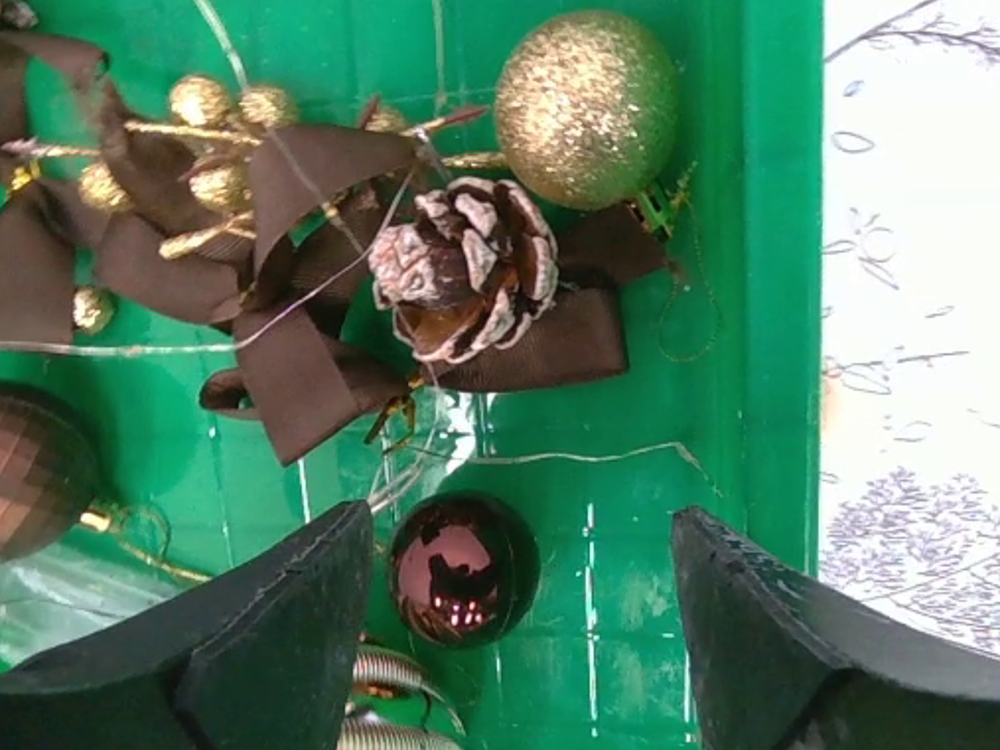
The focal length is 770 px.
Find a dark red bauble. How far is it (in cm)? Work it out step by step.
Location: (462, 549)
Edges: (465, 494), (465, 646)
Size in the image = 646 - 494 = 152 px
Actual size ≈ 3.6 cm
Depth = focal length × actual size / size in the image = 770 × 3.6 / 152 = 18.2 cm
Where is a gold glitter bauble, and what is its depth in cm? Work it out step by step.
Location: (590, 83)
Edges: (587, 12), (587, 210)
Size in the image = 210 - 12 = 198 px
Actual size ≈ 3.7 cm
Depth = focal length × actual size / size in the image = 770 × 3.7 / 198 = 14.4 cm
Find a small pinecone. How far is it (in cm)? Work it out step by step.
Location: (468, 273)
Edges: (395, 314), (544, 221)
Size in the image = √((544 - 395)² + (314 - 221)²) = 176 px
Actual size ≈ 3.7 cm
Depth = focal length × actual size / size in the image = 770 × 3.7 / 176 = 16.2 cm
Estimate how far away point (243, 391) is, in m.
0.20
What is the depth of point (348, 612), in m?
0.13
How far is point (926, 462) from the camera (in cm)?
18.0
